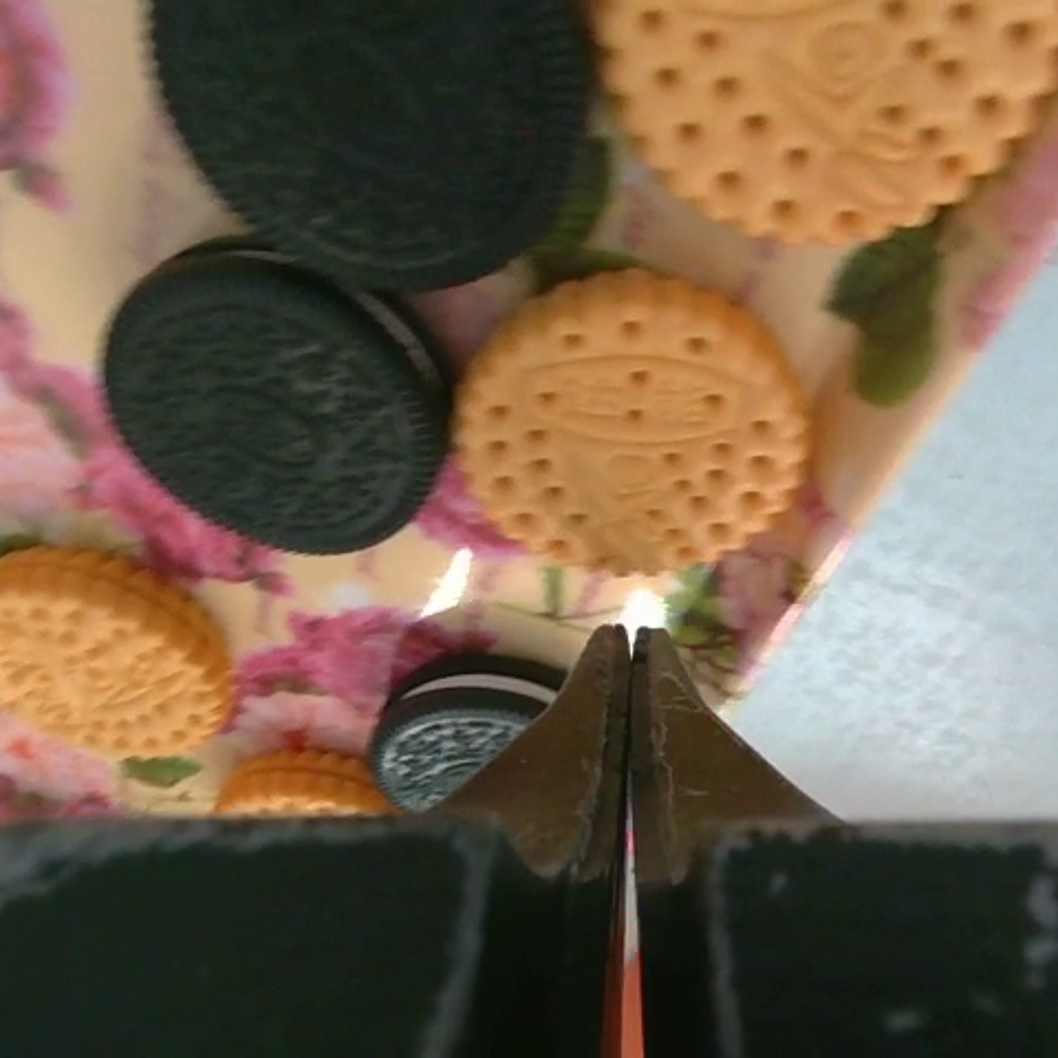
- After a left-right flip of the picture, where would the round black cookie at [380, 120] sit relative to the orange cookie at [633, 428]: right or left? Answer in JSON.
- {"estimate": "right"}
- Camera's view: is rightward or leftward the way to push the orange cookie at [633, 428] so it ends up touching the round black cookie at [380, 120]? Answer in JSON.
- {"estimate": "leftward"}
